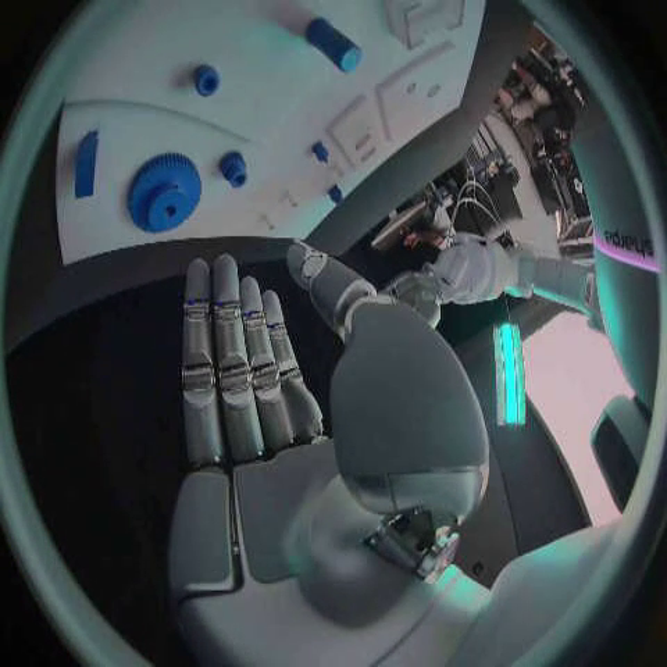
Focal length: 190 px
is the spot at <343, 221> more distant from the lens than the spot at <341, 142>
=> Yes.
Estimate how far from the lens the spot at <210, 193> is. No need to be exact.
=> 0.14 metres.
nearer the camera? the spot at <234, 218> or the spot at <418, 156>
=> The spot at <234, 218>.
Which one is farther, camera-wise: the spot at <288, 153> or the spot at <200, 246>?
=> The spot at <200, 246>.
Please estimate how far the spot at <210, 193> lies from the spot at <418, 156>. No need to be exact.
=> 0.42 metres.
